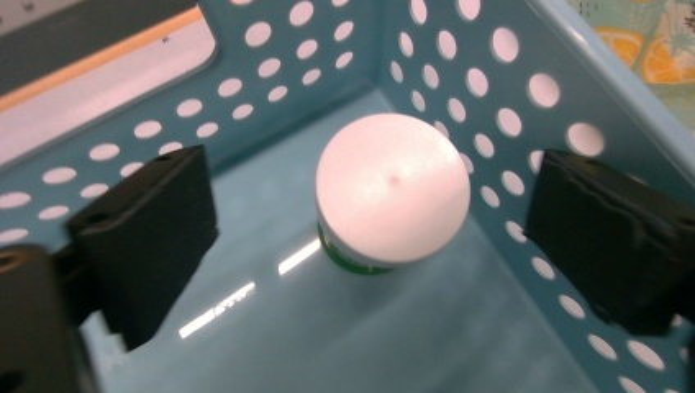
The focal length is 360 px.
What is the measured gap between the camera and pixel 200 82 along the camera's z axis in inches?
4.41

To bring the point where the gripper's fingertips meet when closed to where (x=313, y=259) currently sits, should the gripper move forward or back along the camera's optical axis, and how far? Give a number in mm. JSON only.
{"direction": "forward", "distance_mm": 32}

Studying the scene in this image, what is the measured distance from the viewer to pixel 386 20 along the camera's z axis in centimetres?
12.7

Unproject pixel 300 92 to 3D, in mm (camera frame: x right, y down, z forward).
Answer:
(-19, -42, 143)

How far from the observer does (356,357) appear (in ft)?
0.429

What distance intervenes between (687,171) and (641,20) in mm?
138

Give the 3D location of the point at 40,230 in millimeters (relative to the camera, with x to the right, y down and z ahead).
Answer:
(-109, 12, 125)

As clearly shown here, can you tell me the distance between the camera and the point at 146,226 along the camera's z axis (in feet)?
0.216

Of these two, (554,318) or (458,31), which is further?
(554,318)

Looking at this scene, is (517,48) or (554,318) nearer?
(517,48)

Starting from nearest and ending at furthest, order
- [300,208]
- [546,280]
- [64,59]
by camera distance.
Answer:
[64,59], [546,280], [300,208]

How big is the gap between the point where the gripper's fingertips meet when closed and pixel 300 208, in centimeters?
4.5

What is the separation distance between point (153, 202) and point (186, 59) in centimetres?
12.2

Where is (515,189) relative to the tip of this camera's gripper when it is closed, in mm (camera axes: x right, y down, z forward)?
(48, 2, 5)

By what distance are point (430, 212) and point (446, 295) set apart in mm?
61

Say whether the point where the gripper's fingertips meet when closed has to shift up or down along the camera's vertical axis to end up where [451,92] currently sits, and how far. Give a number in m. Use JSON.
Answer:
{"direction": "up", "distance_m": 0.030}

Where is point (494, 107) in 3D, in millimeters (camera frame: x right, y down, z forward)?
(43, -26, 103)

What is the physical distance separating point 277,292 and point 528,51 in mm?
112

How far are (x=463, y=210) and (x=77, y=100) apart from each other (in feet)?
0.555

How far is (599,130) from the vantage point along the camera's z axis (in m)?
0.078

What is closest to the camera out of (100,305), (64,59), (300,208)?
(100,305)

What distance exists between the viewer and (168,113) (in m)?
0.115

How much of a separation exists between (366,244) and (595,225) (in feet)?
0.157

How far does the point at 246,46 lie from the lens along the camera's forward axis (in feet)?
0.356

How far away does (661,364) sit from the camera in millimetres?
85

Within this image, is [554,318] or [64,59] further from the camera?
[554,318]

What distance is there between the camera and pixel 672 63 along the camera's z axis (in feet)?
0.537
